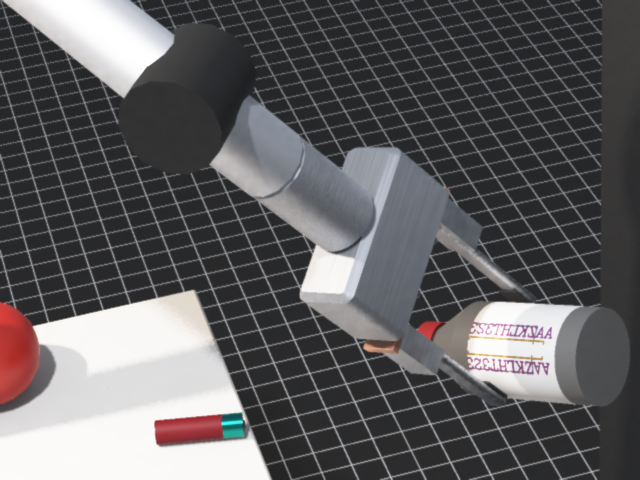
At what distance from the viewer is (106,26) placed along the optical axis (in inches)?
39.87

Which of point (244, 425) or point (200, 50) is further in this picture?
point (244, 425)

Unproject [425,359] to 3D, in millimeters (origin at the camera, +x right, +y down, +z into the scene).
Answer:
(61, 69, 1151)

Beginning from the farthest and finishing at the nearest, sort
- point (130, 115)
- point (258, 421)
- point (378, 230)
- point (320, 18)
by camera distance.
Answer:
point (320, 18)
point (258, 421)
point (378, 230)
point (130, 115)

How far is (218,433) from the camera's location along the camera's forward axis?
4.762 ft

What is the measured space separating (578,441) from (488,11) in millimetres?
1114

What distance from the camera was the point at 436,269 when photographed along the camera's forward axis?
2.764 m

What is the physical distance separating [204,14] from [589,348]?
232.5 cm

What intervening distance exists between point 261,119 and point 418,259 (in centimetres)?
15.1

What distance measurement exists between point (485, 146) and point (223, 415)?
1615 millimetres

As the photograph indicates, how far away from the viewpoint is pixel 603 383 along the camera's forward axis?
1189mm

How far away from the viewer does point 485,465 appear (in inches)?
95.39

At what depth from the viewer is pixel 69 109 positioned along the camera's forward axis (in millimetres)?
3199

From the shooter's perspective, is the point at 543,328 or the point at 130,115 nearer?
the point at 130,115

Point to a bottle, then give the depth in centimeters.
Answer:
(539, 350), 118.3 centimeters

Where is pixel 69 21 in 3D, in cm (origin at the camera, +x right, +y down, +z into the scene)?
(-12.9, -11.2, 102.0)

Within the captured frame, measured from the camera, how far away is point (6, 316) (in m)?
1.487

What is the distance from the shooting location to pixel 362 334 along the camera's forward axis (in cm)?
113.0
